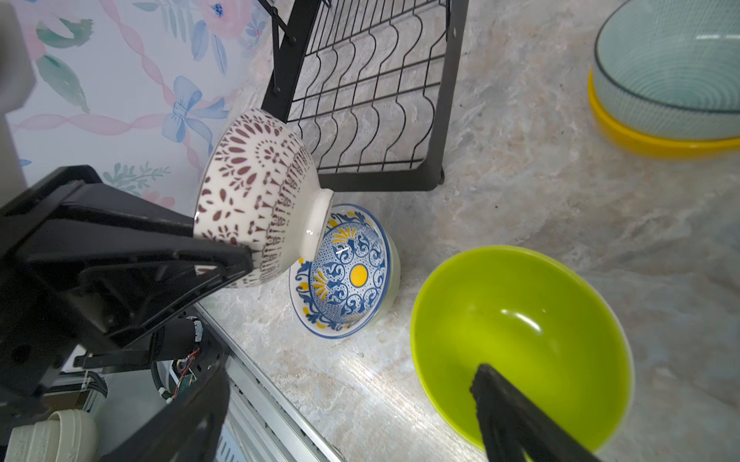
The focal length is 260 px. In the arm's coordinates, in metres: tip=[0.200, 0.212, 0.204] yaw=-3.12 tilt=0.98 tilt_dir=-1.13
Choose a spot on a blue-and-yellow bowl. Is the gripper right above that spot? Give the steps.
Blue-and-yellow bowl: at (343, 272)
Spot straight below the gripper: (443, 362)
Offset right in the picture ≈ -0.109 m
Offset up in the picture ≈ 0.084 m
Picture right, in the arm's axes = (cos(yaw), sin(yaw)) = (cos(-3.12), sin(-3.12)) = (-1.000, -0.022)
Picture up, in the arm's axes = (-sin(yaw), cos(yaw)) = (0.022, -1.000)
Move = offset right × picture right + offset up × picture up = -0.109 × (-1.000, -0.022) + 0.084 × (0.022, -1.000) = (0.111, -0.082) m
Goal = tip + move = (0.200, 0.212) + (0.111, -0.082) = (0.311, 0.130) m
Length of the move = √(0.111² + (-0.082)²) = 0.138 m
Lined up (within 0.02 m)? 0.138 ≥ 0.02, so no
